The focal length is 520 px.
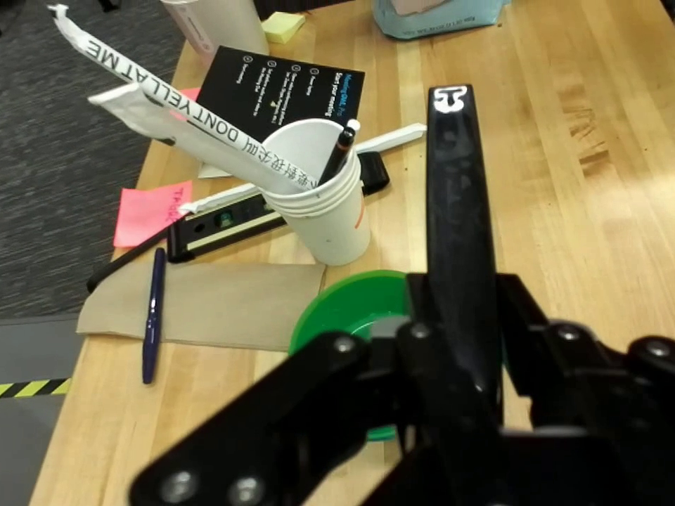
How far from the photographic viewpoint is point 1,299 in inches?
82.17

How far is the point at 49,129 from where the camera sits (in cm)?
270.4

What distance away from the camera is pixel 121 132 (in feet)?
8.240

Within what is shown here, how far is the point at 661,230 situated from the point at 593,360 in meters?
0.348

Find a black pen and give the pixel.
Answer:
(339, 151)

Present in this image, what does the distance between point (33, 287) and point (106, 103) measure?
2.140 m

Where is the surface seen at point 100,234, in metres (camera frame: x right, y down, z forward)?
(-0.943, -0.075, 2.139)

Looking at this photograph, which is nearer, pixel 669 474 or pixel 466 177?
pixel 669 474

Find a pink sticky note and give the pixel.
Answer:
(148, 216)

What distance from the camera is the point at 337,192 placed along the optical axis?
37.3cm

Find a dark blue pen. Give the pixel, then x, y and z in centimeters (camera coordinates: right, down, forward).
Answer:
(154, 316), at (-16.2, 5.7, 47.2)

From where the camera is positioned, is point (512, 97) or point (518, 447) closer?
point (518, 447)

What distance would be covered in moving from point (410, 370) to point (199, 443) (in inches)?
1.63

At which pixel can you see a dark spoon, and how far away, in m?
(460, 176), 0.167 m

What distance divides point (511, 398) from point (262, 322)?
212 mm

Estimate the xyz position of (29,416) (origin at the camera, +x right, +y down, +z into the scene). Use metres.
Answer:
(-0.978, 0.523, 1.723)

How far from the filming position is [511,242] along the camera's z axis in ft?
1.390

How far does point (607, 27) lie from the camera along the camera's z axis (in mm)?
533

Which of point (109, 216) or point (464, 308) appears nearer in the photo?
point (464, 308)

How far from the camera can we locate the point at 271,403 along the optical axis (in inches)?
3.88

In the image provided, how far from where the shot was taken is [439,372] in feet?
0.331
